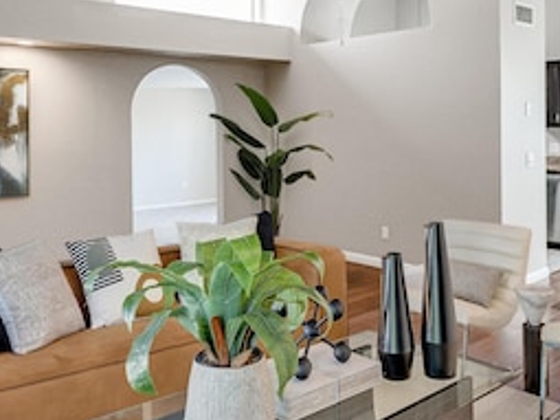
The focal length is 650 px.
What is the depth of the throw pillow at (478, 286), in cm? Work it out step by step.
Edges: (452, 283), (505, 283)
Physical size: about 28.7 cm
Size in the image = 505 - 452 = 53 px
Distance = focal length * physical size / size in the image = 650 * 28.7 / 53 = 352.0 cm
